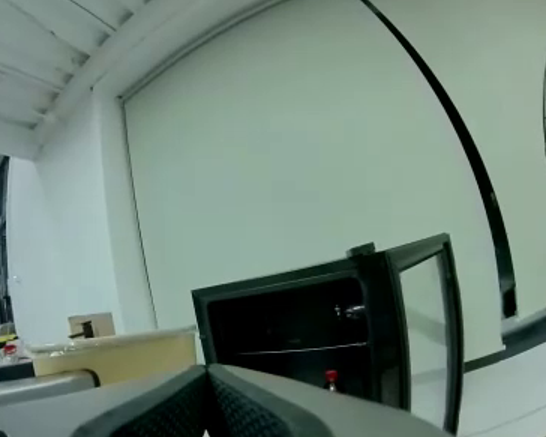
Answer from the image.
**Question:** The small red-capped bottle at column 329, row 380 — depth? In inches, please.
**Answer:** 20 inches

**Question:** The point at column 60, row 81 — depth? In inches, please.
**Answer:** 52 inches

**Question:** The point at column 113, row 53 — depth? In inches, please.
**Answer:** 49 inches

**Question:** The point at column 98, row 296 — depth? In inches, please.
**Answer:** 40 inches

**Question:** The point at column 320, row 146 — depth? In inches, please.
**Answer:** 41 inches

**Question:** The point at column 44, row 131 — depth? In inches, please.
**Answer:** 56 inches

